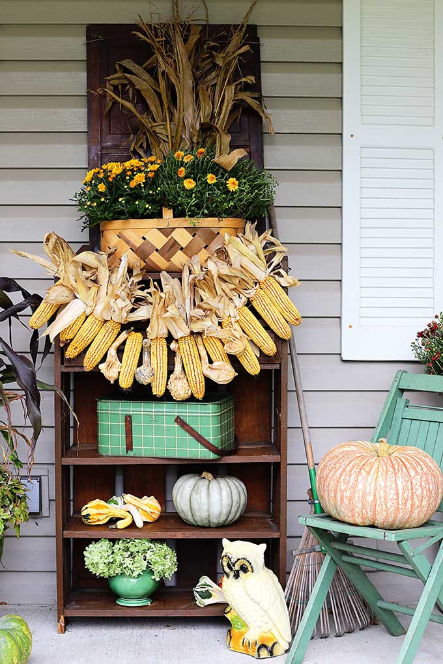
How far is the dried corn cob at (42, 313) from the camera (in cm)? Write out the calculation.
Endpoints: (51, 303), (32, 329)
Real span ~ 10.7 cm
Span in pixels = sqrt((51 - 32)**2 + (329 - 303)**2) = 32 px
Focal length ~ 740 px
Distance from the camera = focal length * real span / span in pixels = 740 * 10.7 / 32 = 247.4 cm
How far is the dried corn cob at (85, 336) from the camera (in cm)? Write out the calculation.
Endpoints: (97, 317), (68, 359)
Real span ~ 17.2 cm
Span in pixels = sqrt((97 - 68)**2 + (359 - 317)**2) = 51 px
Distance from the camera = focal length * real span / span in pixels = 740 * 17.2 / 51 = 249.6 cm
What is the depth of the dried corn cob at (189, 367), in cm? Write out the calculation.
Endpoints: (184, 336), (201, 399)
Real span ~ 21.9 cm
Span in pixels = sqrt((201 - 184)**2 + (399 - 336)**2) = 65 px
Distance from the camera = focal length * real span / span in pixels = 740 * 21.9 / 65 = 249.3 cm
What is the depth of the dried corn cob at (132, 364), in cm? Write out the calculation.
Endpoints: (136, 332), (124, 390)
Real span ~ 19.9 cm
Span in pixels = sqrt((136 - 124)**2 + (390 - 332)**2) = 59 px
Distance from the camera = focal length * real span / span in pixels = 740 * 19.9 / 59 = 249.6 cm
